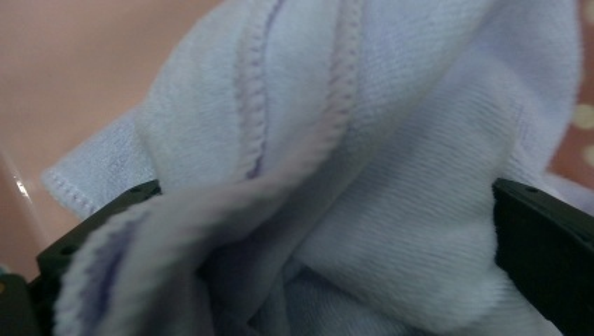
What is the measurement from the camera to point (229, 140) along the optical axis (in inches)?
2.90

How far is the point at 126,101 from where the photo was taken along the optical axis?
0.374 ft

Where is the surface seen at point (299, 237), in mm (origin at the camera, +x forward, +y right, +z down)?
(77, 1, 18)

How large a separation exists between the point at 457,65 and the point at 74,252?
10.2cm

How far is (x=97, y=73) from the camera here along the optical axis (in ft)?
0.37

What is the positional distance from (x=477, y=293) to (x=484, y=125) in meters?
0.04

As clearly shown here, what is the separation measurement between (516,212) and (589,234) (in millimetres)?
14

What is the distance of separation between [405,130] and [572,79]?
0.06 meters

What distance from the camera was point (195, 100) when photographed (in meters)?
0.08

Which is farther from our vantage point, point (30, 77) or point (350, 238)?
point (30, 77)

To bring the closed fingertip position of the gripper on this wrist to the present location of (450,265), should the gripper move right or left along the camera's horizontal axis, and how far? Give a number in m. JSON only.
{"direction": "right", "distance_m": 0.029}

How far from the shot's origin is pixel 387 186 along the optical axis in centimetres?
7.8

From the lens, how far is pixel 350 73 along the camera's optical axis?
68mm

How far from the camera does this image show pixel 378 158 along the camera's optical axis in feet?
0.26

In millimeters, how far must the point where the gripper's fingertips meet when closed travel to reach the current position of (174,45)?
77

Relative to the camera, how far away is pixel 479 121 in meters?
0.08

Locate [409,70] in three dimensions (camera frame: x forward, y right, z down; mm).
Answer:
(70, 26, -22)

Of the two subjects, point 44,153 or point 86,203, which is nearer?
point 86,203

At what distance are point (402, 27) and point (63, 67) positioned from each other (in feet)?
0.39

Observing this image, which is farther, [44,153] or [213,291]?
[44,153]

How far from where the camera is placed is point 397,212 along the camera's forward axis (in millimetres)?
78

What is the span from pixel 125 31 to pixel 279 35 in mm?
74

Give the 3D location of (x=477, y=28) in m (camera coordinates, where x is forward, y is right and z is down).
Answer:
(0.084, 0.050, -0.039)

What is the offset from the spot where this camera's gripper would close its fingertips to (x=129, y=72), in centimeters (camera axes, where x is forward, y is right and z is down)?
(0.1, -7.3, -4.3)

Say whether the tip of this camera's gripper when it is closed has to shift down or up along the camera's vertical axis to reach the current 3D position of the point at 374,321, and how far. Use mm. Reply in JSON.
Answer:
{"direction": "down", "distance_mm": 37}
